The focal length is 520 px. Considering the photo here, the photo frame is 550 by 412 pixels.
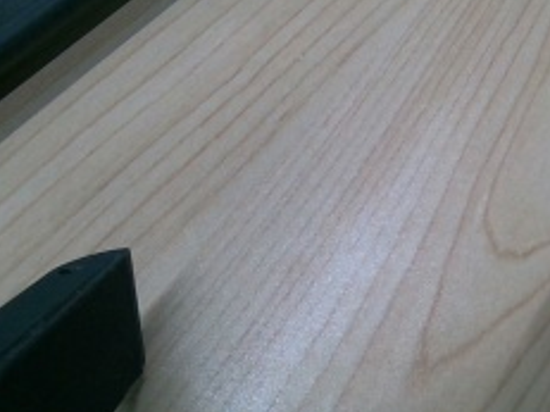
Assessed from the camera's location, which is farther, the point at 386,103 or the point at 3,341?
the point at 386,103

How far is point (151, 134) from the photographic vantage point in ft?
0.52

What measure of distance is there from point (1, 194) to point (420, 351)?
12.0 cm

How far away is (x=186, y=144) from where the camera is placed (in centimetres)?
15.5

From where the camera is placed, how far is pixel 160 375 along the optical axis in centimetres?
12.3

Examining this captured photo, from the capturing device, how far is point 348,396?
117 mm

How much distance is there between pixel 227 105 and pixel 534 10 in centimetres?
10.8

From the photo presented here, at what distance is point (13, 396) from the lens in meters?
0.06

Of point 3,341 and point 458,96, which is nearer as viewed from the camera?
point 3,341

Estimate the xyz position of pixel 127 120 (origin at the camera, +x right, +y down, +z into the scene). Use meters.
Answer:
(-0.043, -0.025, 0.161)

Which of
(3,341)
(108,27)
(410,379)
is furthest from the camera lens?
(108,27)

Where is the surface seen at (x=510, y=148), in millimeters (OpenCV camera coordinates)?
(69, -17, 144)

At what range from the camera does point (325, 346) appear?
12.3cm

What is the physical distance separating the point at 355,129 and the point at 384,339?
0.06 m

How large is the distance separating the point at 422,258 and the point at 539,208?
3.7 centimetres

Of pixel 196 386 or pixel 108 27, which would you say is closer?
pixel 196 386

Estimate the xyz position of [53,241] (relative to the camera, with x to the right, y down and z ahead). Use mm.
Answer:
(-58, 10, 144)

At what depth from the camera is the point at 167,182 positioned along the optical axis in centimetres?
15.0

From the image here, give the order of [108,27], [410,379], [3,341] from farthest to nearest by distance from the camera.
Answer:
[108,27] → [410,379] → [3,341]

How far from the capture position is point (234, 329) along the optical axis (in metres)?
0.13

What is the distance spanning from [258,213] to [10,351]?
0.275ft

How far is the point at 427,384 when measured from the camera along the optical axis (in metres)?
0.12

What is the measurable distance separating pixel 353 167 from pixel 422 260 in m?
0.03
